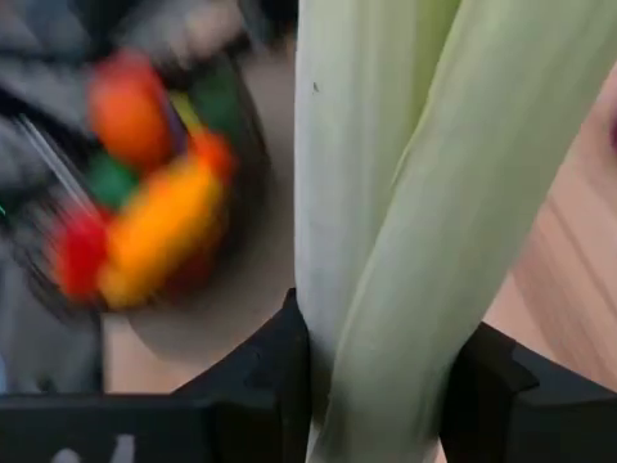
Measured from the camera, the spot at (81, 362) is 1.623 m away.
Going straight from the spot at (25, 306) to the spot at (37, 365) covers 0.370 m.
The spot at (402, 149) and the spot at (189, 358) are 0.423 m apart.
Comparing the spot at (282, 136) and the spot at (25, 306), the smaller distance from the camera belongs to the spot at (282, 136).
Looking through the camera, the spot at (402, 149) is about 0.068 m away.
Measured from the camera, the closer of the spot at (360, 86) and the spot at (189, 358) is the spot at (360, 86).
The distance separating the spot at (360, 86) and the spot at (81, 362) is roughly 1.860 m.
